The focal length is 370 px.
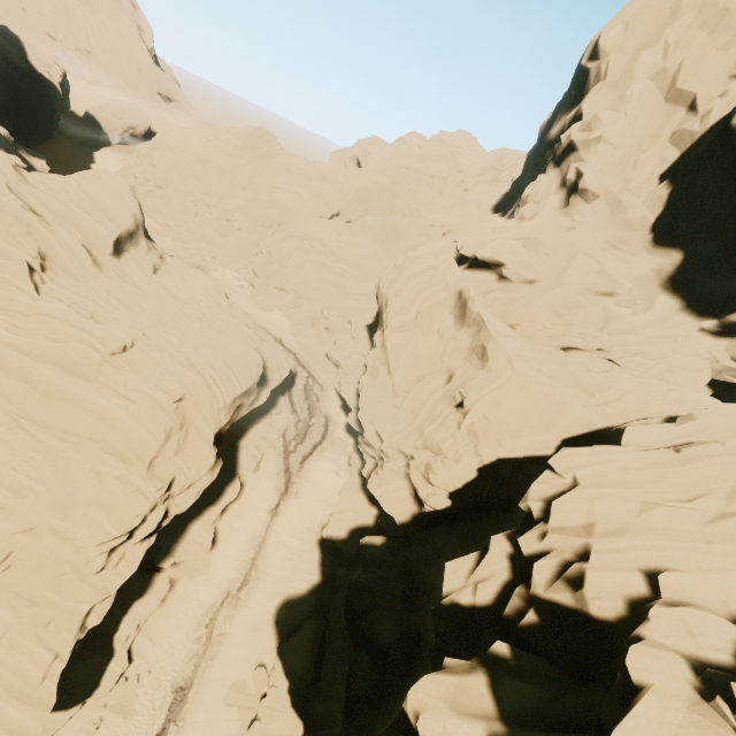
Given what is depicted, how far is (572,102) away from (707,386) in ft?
60.2

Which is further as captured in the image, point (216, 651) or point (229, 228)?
point (229, 228)

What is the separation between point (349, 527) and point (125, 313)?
68.4 feet

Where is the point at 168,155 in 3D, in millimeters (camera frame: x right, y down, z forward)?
(-27042, -28756, 49875)

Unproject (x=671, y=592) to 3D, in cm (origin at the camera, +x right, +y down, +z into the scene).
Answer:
(604, 448, 734)

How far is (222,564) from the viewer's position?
24547 mm

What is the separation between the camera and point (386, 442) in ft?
80.9

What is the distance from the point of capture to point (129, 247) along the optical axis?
2684 cm

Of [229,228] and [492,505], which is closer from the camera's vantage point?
[492,505]

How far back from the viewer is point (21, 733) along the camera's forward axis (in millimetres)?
14242

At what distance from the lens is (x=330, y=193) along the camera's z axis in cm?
5094

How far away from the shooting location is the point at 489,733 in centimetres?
554

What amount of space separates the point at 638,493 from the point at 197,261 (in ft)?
166

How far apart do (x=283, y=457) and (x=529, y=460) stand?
19907 mm

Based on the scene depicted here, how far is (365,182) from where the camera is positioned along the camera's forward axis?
5141cm

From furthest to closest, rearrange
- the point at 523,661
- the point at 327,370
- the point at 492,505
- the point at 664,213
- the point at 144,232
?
the point at 327,370 > the point at 144,232 > the point at 664,213 > the point at 492,505 > the point at 523,661

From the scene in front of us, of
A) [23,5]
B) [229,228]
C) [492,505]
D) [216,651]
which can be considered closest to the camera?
[492,505]

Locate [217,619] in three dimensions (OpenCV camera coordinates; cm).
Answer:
(-922, 1544, 2261)

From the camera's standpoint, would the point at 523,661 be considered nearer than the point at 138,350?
Yes

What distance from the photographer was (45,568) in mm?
15578

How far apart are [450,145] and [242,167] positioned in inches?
1223

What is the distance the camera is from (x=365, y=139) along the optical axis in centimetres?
6316

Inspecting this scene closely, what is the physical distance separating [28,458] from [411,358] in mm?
19784
